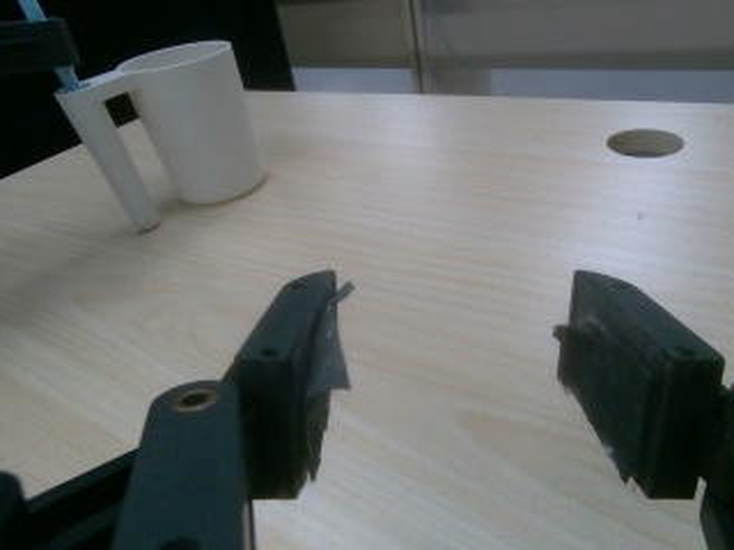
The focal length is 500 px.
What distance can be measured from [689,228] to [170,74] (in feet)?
1.03

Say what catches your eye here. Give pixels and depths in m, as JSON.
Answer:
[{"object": "cup", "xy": [198, 113], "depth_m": 0.335}]

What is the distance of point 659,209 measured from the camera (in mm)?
267

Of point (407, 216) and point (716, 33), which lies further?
point (716, 33)

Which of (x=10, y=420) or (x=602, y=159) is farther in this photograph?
(x=602, y=159)

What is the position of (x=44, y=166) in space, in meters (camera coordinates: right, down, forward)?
(-0.318, -0.108, 0.518)

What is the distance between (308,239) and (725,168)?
0.26m

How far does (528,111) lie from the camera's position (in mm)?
418

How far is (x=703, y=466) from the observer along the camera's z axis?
0.219 ft

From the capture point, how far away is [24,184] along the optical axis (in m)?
0.49

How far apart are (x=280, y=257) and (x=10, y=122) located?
0.93 metres

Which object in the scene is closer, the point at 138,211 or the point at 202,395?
the point at 202,395

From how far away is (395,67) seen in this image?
73.16 inches

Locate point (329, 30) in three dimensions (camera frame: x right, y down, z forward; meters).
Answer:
(-0.141, -0.935, 1.918)

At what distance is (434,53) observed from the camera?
1735 mm

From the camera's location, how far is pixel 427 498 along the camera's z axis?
0.16 metres

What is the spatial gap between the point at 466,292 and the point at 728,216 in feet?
0.49

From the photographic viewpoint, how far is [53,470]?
0.20 m
